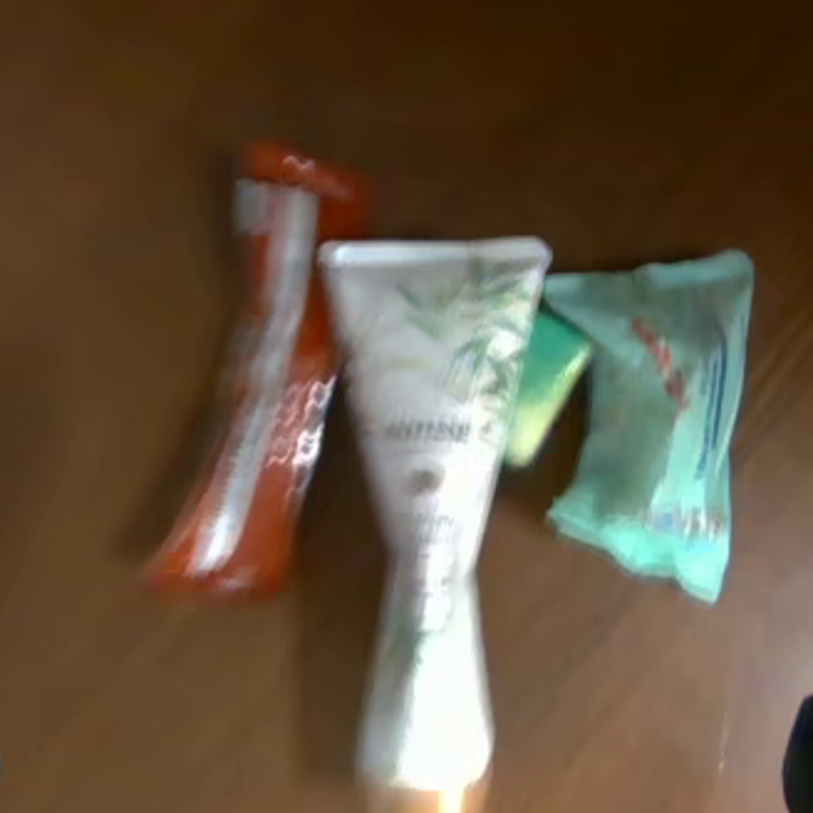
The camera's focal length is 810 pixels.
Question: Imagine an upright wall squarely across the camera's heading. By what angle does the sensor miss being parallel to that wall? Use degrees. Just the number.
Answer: 83

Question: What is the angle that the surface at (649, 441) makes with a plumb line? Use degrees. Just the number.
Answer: 47

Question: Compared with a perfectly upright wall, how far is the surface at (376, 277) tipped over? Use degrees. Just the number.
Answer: 69

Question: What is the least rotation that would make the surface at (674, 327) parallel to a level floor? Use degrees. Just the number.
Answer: 34

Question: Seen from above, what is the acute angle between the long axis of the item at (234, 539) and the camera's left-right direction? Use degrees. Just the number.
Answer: 79

